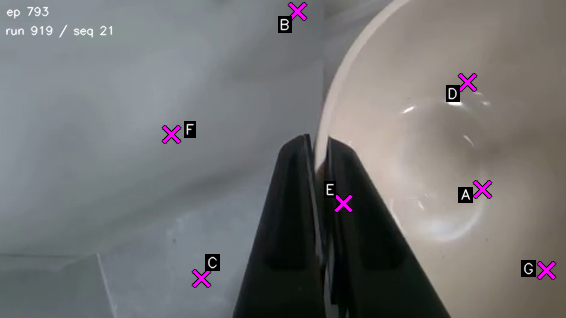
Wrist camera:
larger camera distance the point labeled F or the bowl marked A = The point labeled F.
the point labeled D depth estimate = 6 inches.
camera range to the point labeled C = 26 inches.
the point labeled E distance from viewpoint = 4 inches.
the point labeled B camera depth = 10 inches.
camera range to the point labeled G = 6 inches.
